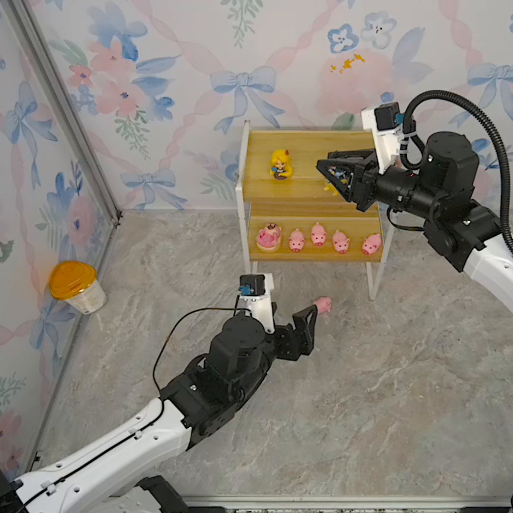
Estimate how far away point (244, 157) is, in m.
0.828
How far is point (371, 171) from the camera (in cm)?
62.7
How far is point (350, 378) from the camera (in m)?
0.936
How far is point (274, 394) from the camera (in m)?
0.912
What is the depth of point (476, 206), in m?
0.622
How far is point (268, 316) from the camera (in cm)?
67.9
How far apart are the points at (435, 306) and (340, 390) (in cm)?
31.4
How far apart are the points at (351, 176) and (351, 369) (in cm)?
45.9
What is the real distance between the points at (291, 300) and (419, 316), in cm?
29.9
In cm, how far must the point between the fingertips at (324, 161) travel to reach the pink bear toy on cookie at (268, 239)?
26.5
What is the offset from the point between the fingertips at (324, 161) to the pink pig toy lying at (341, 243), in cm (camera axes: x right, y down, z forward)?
4.6, 12.2, 22.0
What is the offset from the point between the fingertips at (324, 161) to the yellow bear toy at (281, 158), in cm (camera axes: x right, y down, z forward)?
-7.2, -2.2, 7.9
